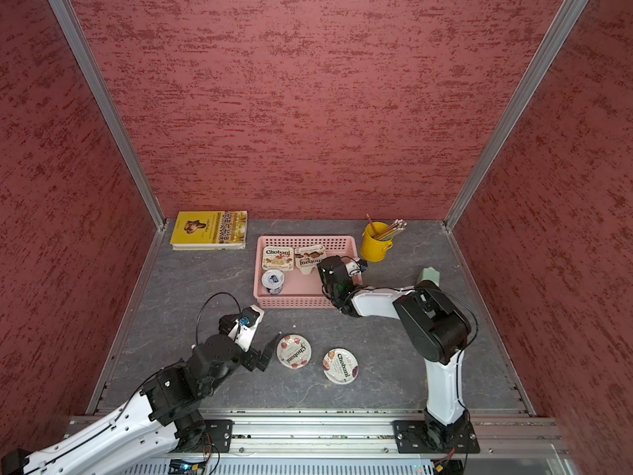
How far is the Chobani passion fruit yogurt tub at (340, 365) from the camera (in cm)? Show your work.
Real size ≈ 10.0 cm
Edges: (322, 365), (359, 365)
Size in pixels = 359 - 322 = 37 px
Focal length ≈ 300 px
Depth = focal length · real size / size in pixels = 300 · 10.0 / 37 = 81.1 cm
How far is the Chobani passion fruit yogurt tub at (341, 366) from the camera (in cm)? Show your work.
Real size ≈ 10.0 cm
Edges: (341, 346), (341, 385)
Size in pixels = 385 - 346 = 39 px
Depth = focal length · real size / size in pixels = 300 · 10.0 / 39 = 76.9 cm
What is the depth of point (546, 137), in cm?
80.8
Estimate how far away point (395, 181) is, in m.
1.122
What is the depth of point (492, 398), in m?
0.825
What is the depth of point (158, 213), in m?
1.210
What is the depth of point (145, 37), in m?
0.767
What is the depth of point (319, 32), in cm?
75.6
